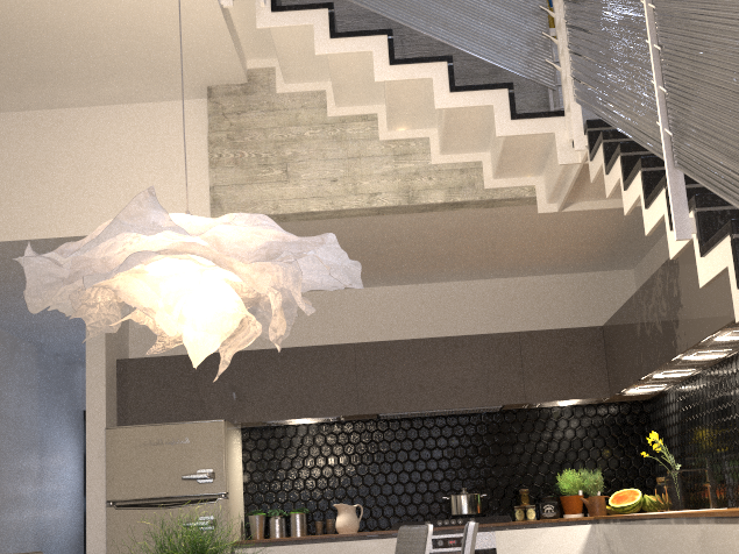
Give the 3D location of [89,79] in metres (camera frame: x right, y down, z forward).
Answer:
(-1.62, -1.14, 6.01)

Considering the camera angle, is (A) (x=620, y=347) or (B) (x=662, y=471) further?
(B) (x=662, y=471)

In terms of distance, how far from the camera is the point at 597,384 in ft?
24.2

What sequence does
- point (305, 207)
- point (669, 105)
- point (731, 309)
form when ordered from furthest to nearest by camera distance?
point (305, 207), point (731, 309), point (669, 105)

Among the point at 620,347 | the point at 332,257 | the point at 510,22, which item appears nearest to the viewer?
the point at 332,257

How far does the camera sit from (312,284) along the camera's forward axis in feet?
12.0

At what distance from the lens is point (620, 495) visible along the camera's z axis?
7.25 m

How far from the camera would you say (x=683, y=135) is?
314 centimetres

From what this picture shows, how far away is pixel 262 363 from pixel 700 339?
344 cm

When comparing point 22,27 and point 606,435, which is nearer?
point 22,27

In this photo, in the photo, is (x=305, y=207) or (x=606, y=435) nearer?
(x=305, y=207)

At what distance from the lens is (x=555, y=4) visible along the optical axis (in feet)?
17.2

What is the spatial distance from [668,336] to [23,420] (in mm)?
5777

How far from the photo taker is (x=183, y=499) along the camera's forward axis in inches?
277

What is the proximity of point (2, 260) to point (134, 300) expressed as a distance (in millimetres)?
3725

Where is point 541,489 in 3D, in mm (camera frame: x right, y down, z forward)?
(1272, 1568, 7555)

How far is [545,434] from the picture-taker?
7647mm

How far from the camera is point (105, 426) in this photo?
23.5 feet

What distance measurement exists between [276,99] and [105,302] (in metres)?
2.91

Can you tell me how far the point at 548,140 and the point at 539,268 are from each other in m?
2.43

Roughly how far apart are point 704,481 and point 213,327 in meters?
4.11

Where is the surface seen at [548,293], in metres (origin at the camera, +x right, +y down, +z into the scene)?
(1.38, 0.13, 7.91)

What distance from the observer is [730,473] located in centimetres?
582
